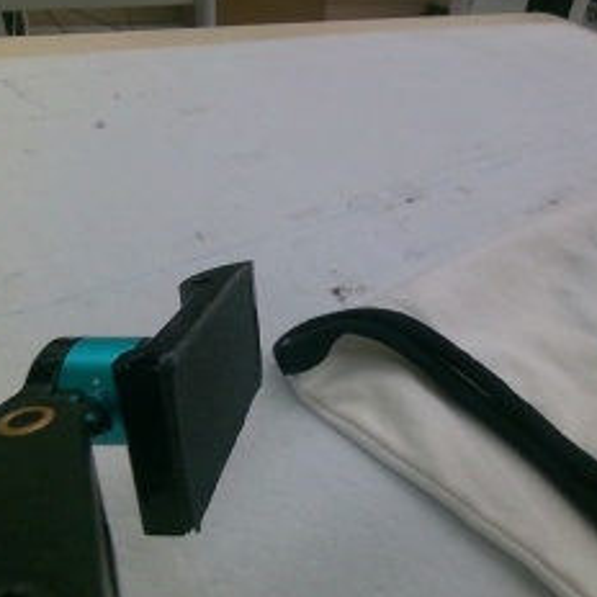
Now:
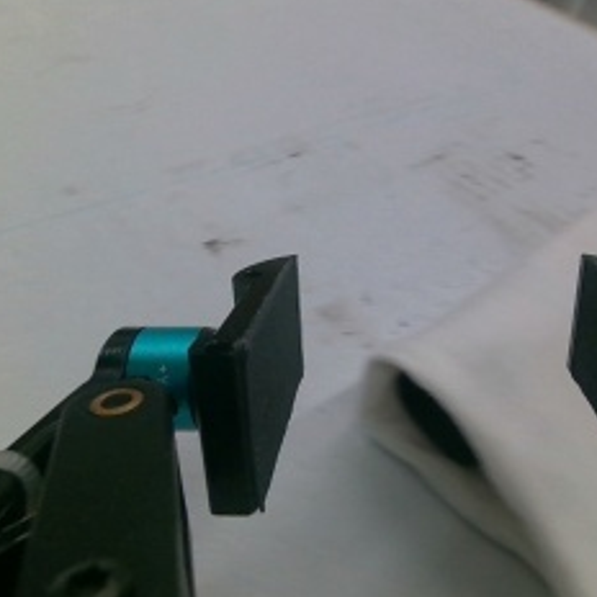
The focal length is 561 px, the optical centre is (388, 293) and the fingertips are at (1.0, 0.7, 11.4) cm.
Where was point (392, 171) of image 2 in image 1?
[507, 216]
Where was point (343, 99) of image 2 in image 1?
[451, 144]
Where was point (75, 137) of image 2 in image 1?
[201, 184]
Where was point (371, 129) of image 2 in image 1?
[482, 174]
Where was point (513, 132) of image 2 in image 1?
out of view
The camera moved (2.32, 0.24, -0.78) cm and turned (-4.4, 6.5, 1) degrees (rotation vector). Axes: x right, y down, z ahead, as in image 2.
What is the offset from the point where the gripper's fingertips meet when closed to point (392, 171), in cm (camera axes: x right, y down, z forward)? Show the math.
Same point in image 1: (507, 216)
Lens distortion: small
Corrected for the turn = (507, 216) rotated by (4.4, -6.5, -1) degrees = (441, 172)
Disparity in x = 441 - 392 = 49 px
Pixels from centre = 441 - 388 = 53 px
Depth = (focal length * move right - pixels from centre * move ahead) / disparity = (561 * 2.32 - 53 * (-0.78)) / 49 = (1301.52 - (-41.34)) / 49 = 1342.86 / 49 = 27.4 cm
Right of the camera = (x - centre x) * depth / focal length = (392 - 388) * 27.4 / 561 = 0.2 cm
Down from the camera = (y - centre y) * depth / focal length = (171 - 293) * 27.4 / 561 = -6.0 cm
Offset = (right, down, depth) - fingertips = (0.2, -6.0, 27.4) - (1.0, 0.7, 11.4) = (-0.8, -6.7, 16.0) cm
Is that point where the fingertips would close? no
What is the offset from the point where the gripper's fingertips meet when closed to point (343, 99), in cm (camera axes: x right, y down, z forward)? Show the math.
Same point in image 1: (451, 144)
Lens distortion: small
Corrected for the turn = (451, 144) rotated by (4.4, -6.5, -1) degrees = (385, 97)
Disparity in x = 385 - 343 = 42 px
Pixels from centre = 385 - 388 = -3 px
Depth = (focal length * move right - pixels from centre * move ahead) / disparity = (561 * 2.32 - (-3) * (-0.78)) / 42 = (1301.52 - 2.34) / 42 = 1299.18 / 42 = 30.9 cm
Right of the camera = (x - centre x) * depth / focal length = (343 - 388) * 30.9 / 561 = -2.5 cm
Down from the camera = (y - centre y) * depth / focal length = (99 - 293) * 30.9 / 561 = -10.7 cm
Offset = (right, down, depth) - fingertips = (-2.5, -10.7, 30.9) - (1.0, 0.7, 11.4) = (-3.5, -11.4, 19.5) cm
Is that point where the fingertips would close? no
